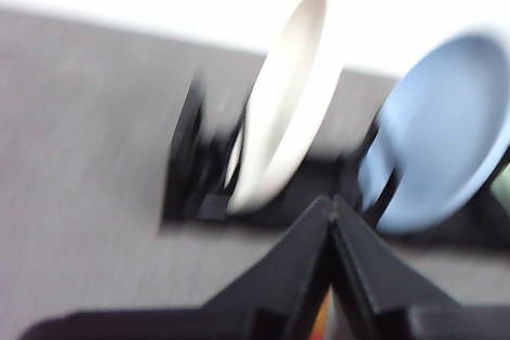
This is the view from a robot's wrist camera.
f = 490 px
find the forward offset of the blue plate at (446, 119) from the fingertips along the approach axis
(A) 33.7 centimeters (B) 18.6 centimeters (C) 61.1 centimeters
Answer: (A) 33.7 centimeters
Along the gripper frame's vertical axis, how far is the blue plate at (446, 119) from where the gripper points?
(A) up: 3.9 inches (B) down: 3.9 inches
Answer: (B) down: 3.9 inches
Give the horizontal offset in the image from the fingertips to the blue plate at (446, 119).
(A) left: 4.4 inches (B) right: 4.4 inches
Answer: (B) right: 4.4 inches
